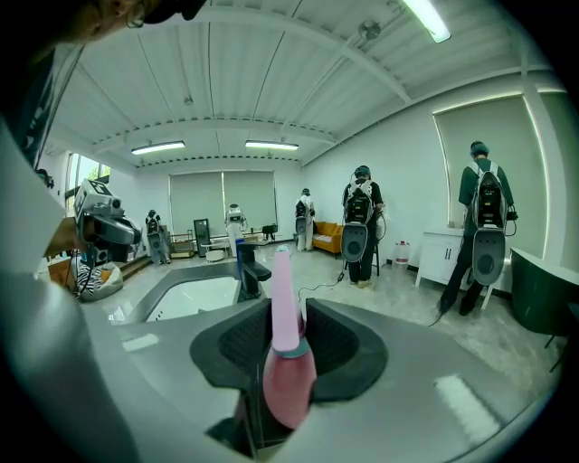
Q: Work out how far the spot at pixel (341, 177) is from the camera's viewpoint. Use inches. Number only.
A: 131
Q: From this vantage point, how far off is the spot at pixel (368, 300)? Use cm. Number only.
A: 144
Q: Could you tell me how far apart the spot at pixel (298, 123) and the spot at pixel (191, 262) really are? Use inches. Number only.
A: 165
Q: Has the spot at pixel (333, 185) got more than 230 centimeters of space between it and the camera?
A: yes
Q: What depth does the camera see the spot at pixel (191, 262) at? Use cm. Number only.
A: 304
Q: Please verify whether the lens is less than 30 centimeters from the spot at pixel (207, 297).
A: no
